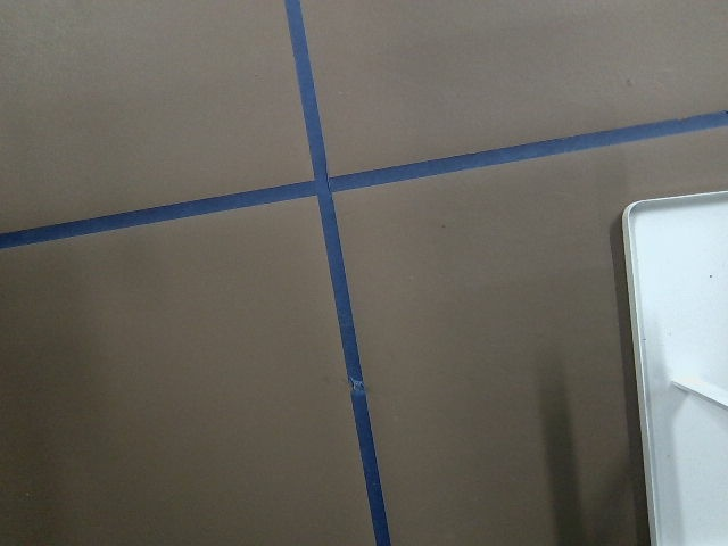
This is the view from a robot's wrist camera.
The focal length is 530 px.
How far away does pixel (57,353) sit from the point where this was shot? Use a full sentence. Pixel (57,353) sits 13.9 inches from the camera.
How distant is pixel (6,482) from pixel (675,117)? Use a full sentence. The Euclidean distance from pixel (675,117) to pixel (6,482) measures 19.8 inches.
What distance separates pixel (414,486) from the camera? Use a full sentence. Judging by eye, pixel (414,486) is 13.8 inches from the camera.
